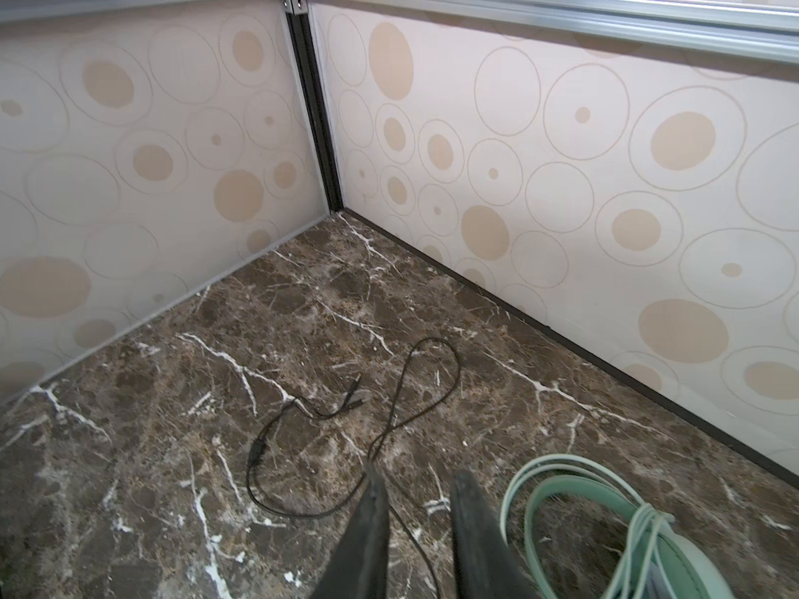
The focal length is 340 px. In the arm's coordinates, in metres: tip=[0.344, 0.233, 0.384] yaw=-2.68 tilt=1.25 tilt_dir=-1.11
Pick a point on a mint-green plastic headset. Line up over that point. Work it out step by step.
Mint-green plastic headset: at (660, 553)
Going straight down, the gripper lands: below the image
Gap right in the image ≈ 0.232 m
Gap up in the image ≈ 0.034 m
Image right, in the arm's axes = (cos(yaw), sin(yaw)) = (cos(-2.68), sin(-2.68)) = (-0.895, -0.445)
Image up, in the arm's axes = (-sin(yaw), cos(yaw)) = (0.445, -0.895)
Move = gap right × image right + gap up × image up = 0.232 × (-0.895, -0.445) + 0.034 × (0.445, -0.895) = (-0.193, -0.134) m
Target = tip + move = (0.344, 0.233) + (-0.193, -0.134) = (0.151, 0.099) m
Length of the move = √((-0.193)² + (-0.134)²) = 0.235 m
Lined up already (within 0.02 m)? 0.235 ≥ 0.02, so no
